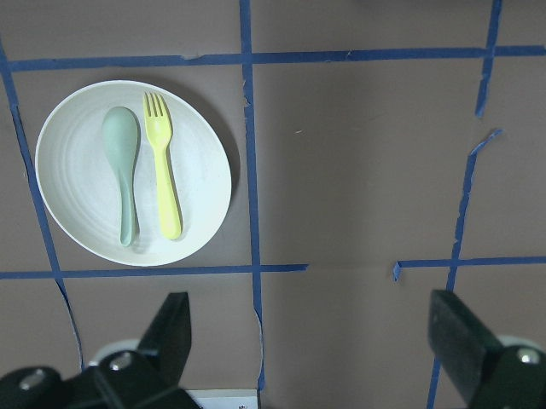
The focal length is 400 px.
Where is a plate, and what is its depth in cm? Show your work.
Position in the image: (84, 170)
Edge pixels: (61, 102), (204, 245)
Span in the image = √((204 - 61)² + (245 - 102)²) = 202 px
Physical span ≈ 19.9 cm
Distance = focal length · physical span / span in the image = 400 · 19.9 / 202 = 39.4 cm
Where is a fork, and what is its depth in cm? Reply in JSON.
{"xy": [162, 170], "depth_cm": 42.1}
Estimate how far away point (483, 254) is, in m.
0.474
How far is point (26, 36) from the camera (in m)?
0.380
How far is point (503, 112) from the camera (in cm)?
41.3
